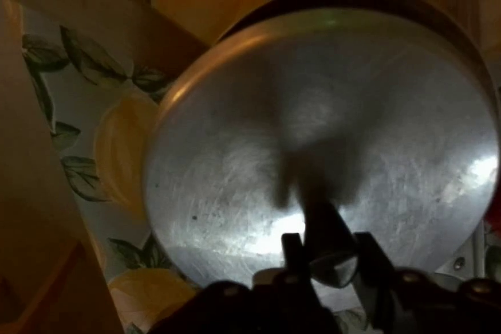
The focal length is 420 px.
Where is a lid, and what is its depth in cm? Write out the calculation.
Location: (229, 172)
Endpoints: (148, 149), (498, 125)
Size in pixels = √((498 - 148)² + (149 - 125)²) = 351 px
Real size ≈ 13.3 cm
Depth = focal length · real size / size in pixels = 420 · 13.3 / 351 = 15.9 cm
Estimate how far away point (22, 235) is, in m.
1.23
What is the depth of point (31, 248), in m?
1.25
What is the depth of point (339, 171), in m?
0.17
